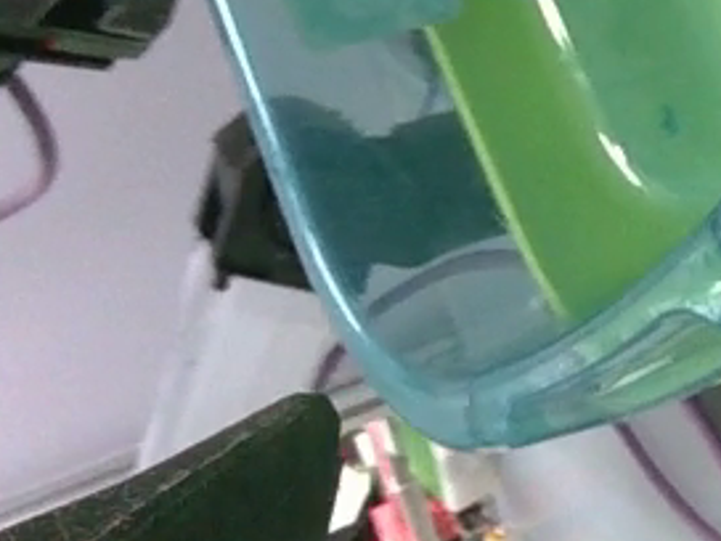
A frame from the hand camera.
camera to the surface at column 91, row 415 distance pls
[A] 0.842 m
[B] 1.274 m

A

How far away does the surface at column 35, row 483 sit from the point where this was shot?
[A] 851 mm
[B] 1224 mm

A

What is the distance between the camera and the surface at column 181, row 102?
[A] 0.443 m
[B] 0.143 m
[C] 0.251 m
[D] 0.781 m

D

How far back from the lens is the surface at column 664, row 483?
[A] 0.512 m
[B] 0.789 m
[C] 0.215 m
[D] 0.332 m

A

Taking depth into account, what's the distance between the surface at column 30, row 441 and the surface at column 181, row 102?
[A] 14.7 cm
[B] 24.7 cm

B

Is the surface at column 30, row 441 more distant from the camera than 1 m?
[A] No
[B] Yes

A

